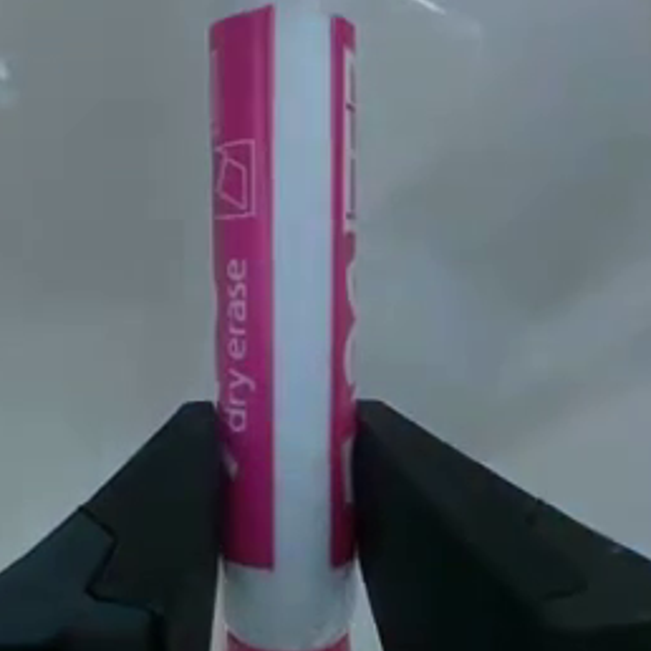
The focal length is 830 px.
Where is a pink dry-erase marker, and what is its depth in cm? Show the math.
Pixel: (281, 286)
Opposite edges: (219, 310), (352, 310)
Size in pixels = 352 - 219 = 133 px
True size ≈ 1.5 cm
Distance from the camera = focal length × true size / size in pixels = 830 × 1.5 / 133 = 9.4 cm
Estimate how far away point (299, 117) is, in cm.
8.8
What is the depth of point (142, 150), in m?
0.14
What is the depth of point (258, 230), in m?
0.09
